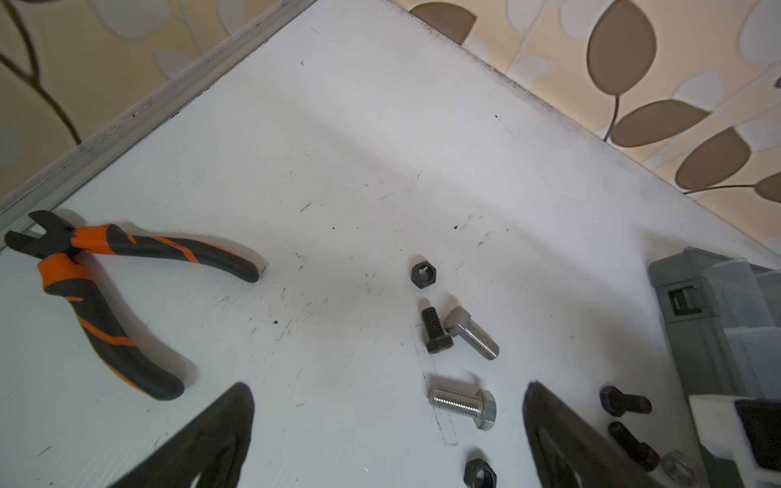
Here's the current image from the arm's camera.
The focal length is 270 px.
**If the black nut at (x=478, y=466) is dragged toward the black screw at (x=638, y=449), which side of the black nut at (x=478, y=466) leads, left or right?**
right

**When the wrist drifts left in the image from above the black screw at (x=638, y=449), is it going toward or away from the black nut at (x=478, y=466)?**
toward

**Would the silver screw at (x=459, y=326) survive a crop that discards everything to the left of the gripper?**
yes

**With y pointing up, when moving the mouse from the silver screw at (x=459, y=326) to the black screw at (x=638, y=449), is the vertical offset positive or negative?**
negative

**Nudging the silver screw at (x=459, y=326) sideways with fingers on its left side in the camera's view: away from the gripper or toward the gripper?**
away from the gripper

